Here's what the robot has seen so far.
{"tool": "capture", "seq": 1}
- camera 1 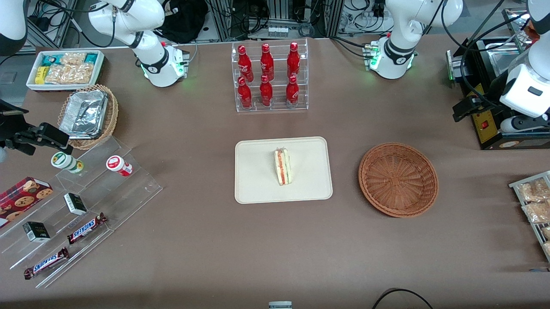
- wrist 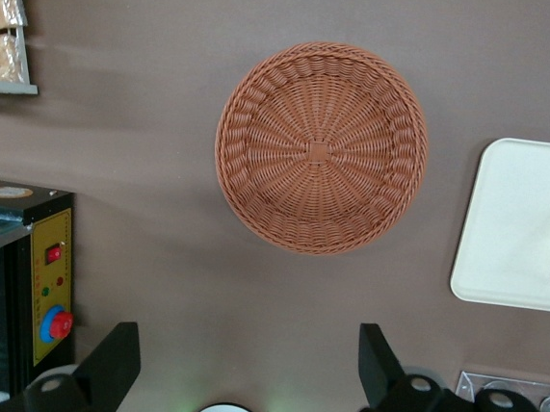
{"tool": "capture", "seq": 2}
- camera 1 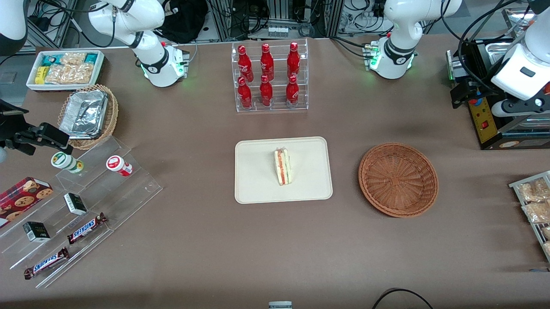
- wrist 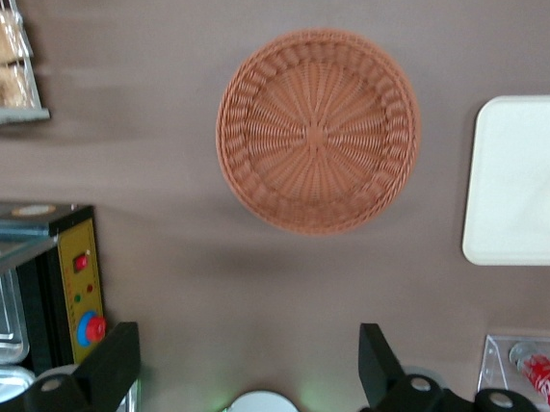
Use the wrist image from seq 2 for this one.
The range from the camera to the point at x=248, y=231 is 0.64 meters.
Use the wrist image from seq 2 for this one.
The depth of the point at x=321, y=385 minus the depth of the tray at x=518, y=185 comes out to 0.12 meters.
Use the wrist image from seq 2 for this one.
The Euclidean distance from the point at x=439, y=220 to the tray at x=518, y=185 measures 0.13 meters.
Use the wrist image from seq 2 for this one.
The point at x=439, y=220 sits 0.61 meters from the camera.
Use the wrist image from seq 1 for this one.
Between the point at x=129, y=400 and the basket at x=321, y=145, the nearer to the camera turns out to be the basket at x=321, y=145.
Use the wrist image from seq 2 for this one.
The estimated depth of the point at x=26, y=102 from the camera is 0.58 meters.
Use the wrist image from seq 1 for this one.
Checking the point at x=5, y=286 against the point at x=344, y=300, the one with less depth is the point at x=5, y=286.
